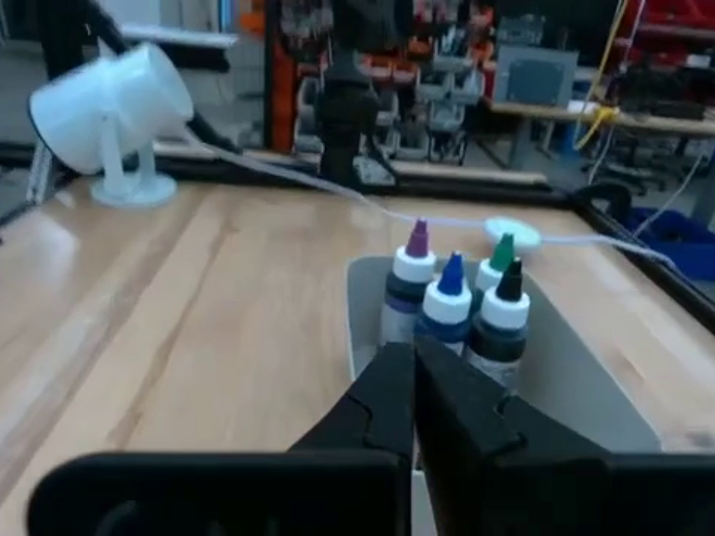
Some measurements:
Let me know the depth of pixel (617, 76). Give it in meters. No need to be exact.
about 2.45 m
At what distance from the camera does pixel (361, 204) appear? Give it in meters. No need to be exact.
about 0.67 m
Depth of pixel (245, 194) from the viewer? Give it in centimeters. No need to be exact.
about 66 cm
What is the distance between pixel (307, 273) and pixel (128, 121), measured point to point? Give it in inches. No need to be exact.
about 11 in
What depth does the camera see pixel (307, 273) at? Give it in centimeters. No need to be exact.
about 49 cm
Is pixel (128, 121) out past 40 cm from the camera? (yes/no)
yes
